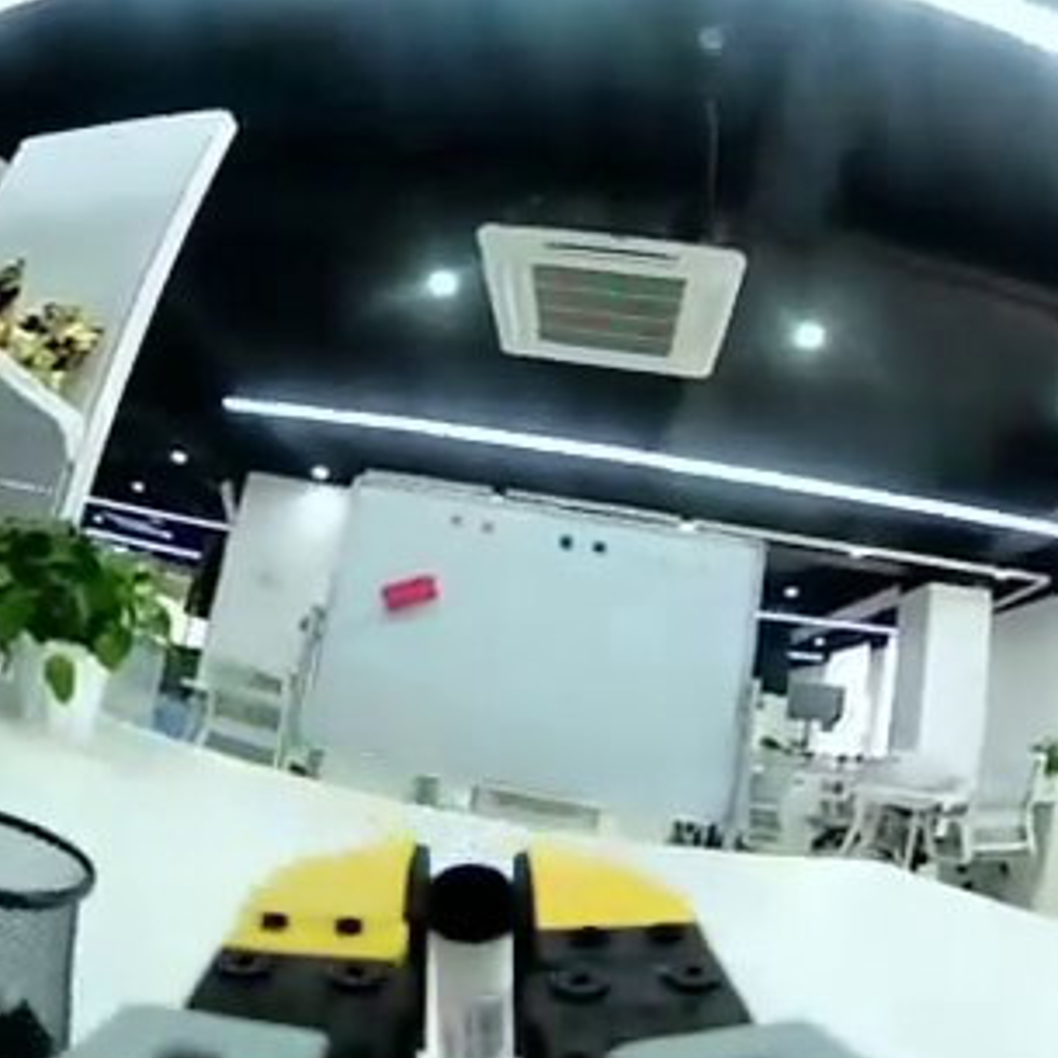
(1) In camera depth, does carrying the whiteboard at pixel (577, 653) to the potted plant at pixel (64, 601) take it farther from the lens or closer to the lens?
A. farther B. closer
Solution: B.
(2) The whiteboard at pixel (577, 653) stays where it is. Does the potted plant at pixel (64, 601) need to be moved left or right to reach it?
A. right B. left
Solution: A.
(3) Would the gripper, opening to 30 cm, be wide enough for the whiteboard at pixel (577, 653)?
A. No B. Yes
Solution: A.
